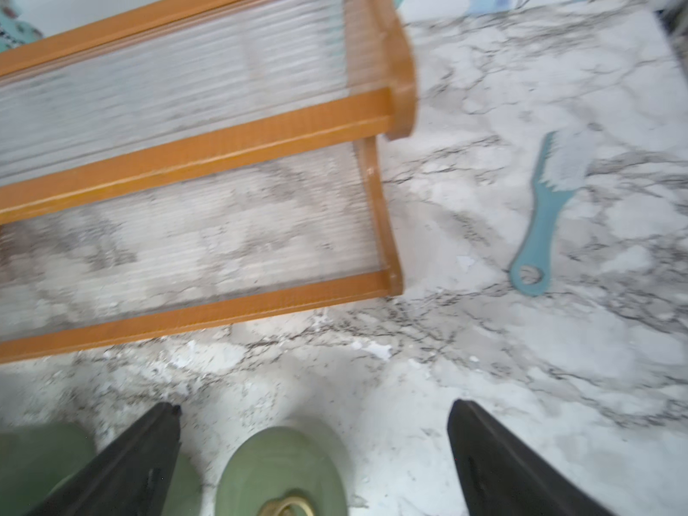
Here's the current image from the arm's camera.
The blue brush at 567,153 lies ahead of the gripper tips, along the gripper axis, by 21.3 centimetres.
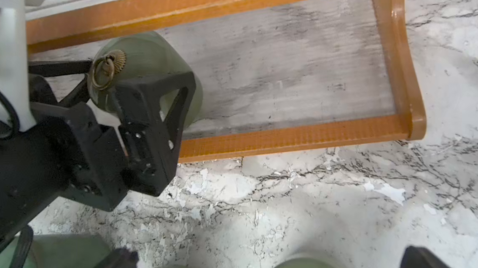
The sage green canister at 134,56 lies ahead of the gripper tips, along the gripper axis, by 15.0 centimetres.
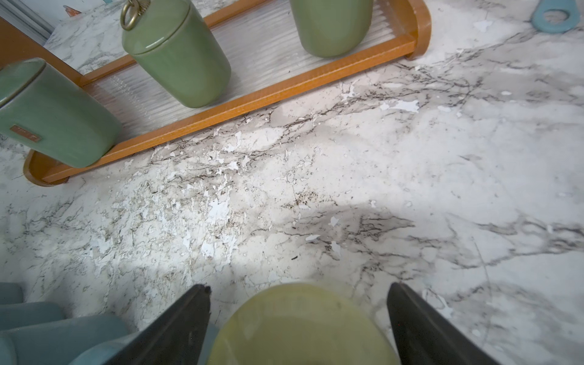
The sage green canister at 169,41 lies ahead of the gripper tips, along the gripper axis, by 14.0 centimetres.
